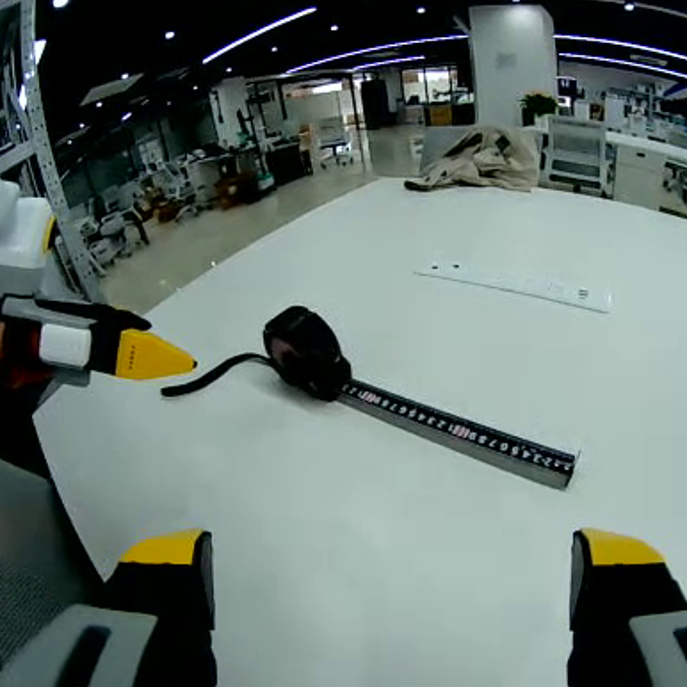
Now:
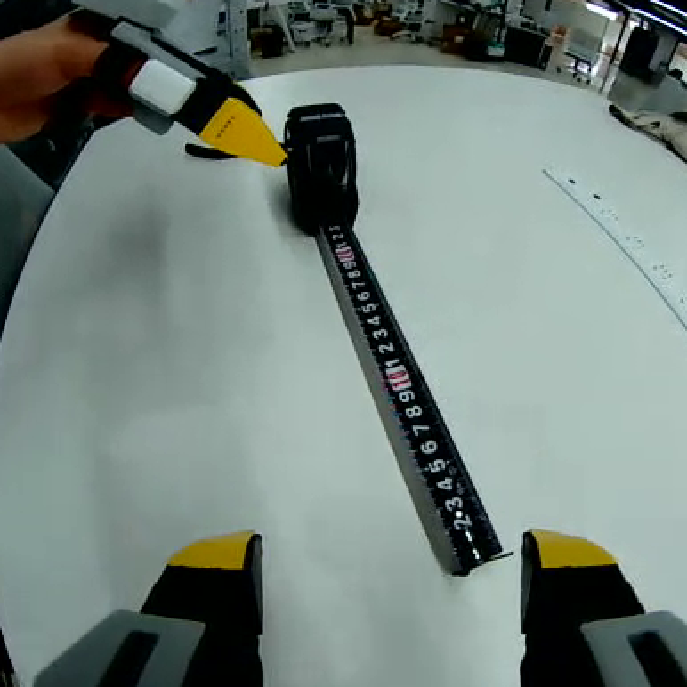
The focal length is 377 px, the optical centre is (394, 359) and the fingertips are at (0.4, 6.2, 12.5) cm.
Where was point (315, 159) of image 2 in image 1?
[299, 348]
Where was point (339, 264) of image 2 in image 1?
[372, 404]
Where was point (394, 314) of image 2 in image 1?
[429, 405]
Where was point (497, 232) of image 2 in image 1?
[428, 331]
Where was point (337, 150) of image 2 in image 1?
[319, 336]
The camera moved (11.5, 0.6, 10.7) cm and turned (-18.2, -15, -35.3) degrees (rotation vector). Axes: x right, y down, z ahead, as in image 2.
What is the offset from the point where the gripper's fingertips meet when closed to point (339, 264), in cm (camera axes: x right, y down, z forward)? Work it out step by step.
In image 1: (372, 404)
Lens distortion: small
Corrected for the turn = (372, 404) rotated by (18.2, 15, 35.3) degrees = (481, 299)
Shift in x = 481 - 339 = 142 px
Pixels from centre = 481 - 394 = 87 px
Depth = (focal length × move right - pixels from centre × move ahead) / shift = (377 × 11.5 - 87 × 10.7) / 142 = (4335.5 - 930.9) / 142 = 3404.6 / 142 = 24.0 cm
Right of the camera ≈ -3.6 cm
Down from the camera ≈ -6.3 cm
From the fingertips = (right, down, depth) - fingertips = (-3.6, -6.3, 24.0) - (0.4, 6.2, 12.5) = (-4.0, -12.5, 11.5) cm
Between the fingers? no
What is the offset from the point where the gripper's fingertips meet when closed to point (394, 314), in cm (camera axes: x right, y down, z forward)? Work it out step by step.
In image 1: (429, 405)
Lens distortion: small
Corrected for the turn = (429, 405) rotated by (18.2, 15, 35.3) degrees = (529, 334)
Shift in x = 529 - 394 = 135 px
Pixels from centre = 529 - 394 = 135 px
Depth = (focal length × move right - pixels from centre × move ahead) / shift = (377 × 11.5 - 135 × 10.7) / 135 = (4335.5 - 1444.5) / 135 = 2891 / 135 = 21.4 cm
Right of the camera = (x - centre x) × depth / focal length = (394 - 394) × 21.4 / 377 = 0.0 cm
Down from the camera = (y - centre y) × depth / focal length = (314 - 359) × 21.4 / 377 = -2.6 cm
From the fingertips = (right, down, depth) - fingertips = (0.0, -2.6, 21.4) - (0.4, 6.2, 12.5) = (-0.4, -8.8, 8.9) cm
Between the fingers? no
